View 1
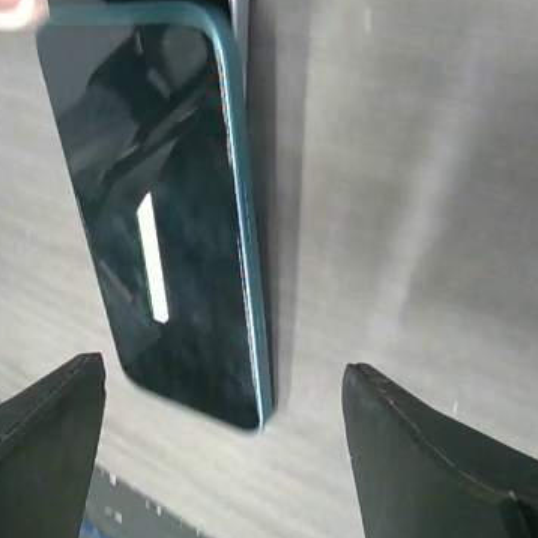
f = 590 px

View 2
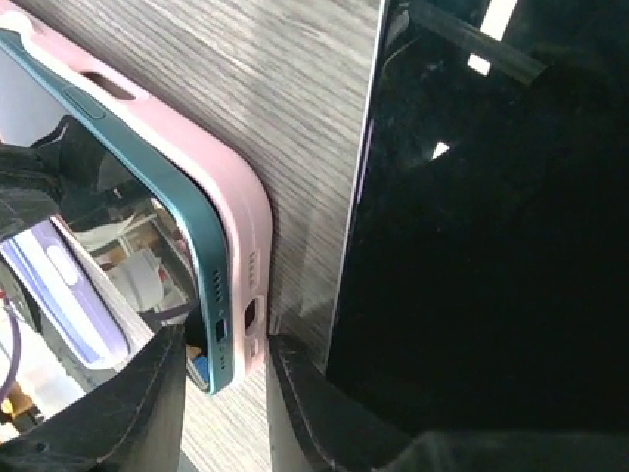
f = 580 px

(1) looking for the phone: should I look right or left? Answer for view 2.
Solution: Left.
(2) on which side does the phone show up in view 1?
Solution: Left.
